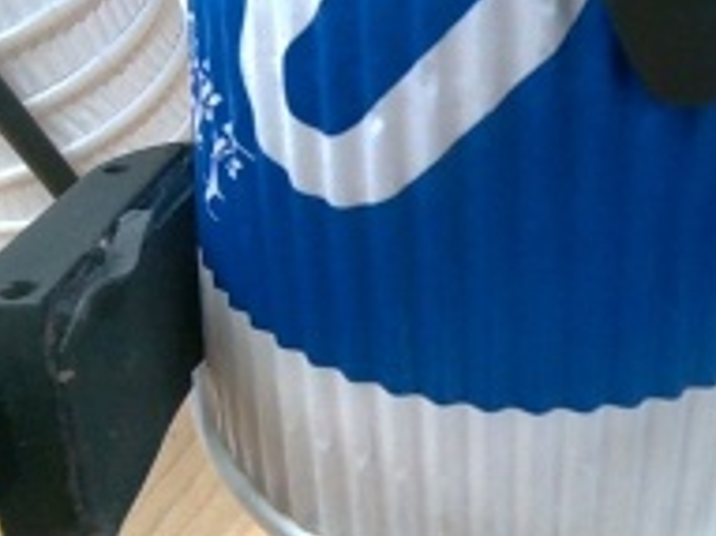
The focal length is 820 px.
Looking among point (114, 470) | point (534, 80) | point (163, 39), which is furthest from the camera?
point (163, 39)

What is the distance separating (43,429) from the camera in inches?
2.70

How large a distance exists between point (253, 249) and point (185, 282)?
2.0cm

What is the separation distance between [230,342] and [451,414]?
22 millimetres

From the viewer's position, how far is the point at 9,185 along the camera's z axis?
0.18m

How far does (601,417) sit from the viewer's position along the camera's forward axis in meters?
0.06

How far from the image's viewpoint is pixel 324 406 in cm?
6.8

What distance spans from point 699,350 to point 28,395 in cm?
5.2

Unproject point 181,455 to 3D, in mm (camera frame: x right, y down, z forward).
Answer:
(-40, 43, 197)

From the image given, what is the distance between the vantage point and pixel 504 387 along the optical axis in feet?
0.20

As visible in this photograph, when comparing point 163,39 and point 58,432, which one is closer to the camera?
point 58,432

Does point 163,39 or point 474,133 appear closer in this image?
point 474,133

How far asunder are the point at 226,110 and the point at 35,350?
0.077 feet

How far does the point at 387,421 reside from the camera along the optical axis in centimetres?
6.5

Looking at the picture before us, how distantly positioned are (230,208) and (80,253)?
0.01 metres

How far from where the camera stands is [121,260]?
0.246ft

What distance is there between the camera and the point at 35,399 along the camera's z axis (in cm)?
6.8

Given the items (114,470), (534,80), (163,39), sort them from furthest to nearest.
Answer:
(163,39), (114,470), (534,80)

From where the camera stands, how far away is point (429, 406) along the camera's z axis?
0.06 m

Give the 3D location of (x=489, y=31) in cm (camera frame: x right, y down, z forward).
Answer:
(0.8, -1.5, 5.0)

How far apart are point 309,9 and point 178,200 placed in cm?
3.5

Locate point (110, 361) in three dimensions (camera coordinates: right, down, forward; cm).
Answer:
(-2.1, 0.8, 7.3)

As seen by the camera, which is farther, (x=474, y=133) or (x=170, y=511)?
(x=170, y=511)
